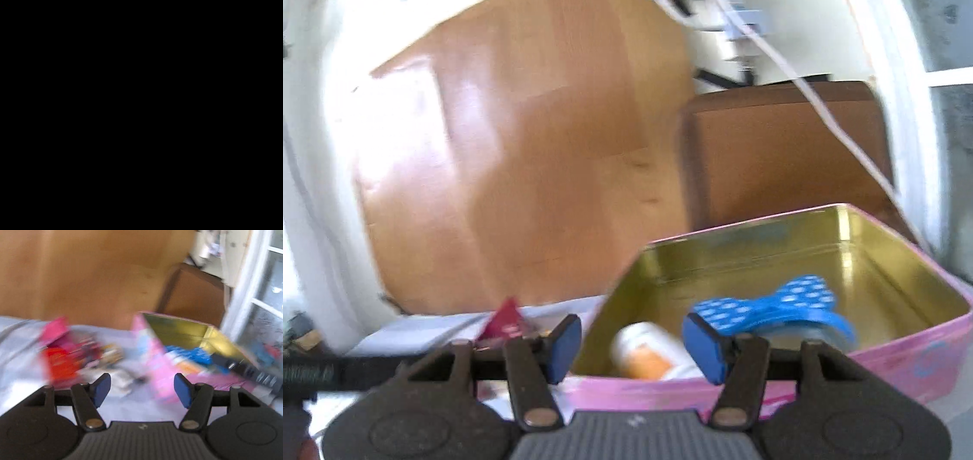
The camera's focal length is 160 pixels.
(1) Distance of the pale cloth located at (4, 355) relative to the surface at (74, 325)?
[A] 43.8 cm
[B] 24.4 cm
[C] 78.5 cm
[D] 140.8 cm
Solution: B
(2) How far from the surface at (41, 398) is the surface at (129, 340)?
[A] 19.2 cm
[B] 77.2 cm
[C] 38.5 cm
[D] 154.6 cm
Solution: C
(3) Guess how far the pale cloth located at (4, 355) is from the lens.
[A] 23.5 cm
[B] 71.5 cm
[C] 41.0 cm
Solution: A
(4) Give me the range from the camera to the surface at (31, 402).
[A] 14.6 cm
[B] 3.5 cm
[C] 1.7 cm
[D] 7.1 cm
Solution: D
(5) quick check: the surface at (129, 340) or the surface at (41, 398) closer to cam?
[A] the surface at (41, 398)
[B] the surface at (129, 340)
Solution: A
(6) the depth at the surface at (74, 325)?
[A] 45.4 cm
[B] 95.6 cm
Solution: A
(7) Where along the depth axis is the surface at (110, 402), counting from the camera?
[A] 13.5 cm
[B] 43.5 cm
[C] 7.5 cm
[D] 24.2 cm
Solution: D
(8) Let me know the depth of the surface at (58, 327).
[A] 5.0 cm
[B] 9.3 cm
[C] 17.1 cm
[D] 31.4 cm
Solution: D
